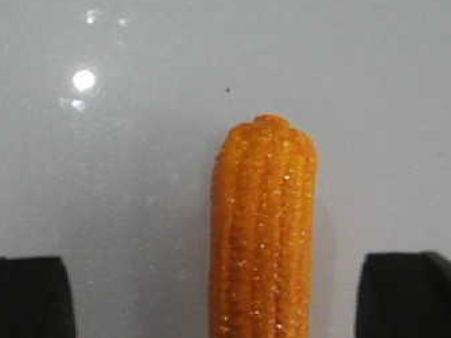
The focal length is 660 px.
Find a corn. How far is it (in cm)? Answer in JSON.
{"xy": [264, 174], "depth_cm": 27.8}
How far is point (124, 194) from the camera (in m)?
0.32
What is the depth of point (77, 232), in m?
0.32
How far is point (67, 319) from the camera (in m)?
0.11
